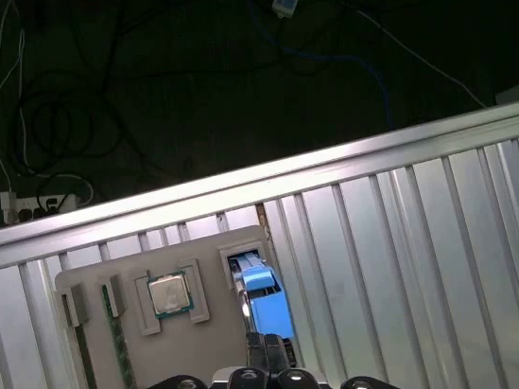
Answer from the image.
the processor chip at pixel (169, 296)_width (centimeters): 3.3
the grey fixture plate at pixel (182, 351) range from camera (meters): 0.358
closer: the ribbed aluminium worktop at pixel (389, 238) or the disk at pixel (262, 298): disk
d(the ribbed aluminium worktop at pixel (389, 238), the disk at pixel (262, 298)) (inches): 8.6
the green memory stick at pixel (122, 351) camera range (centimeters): 34.3
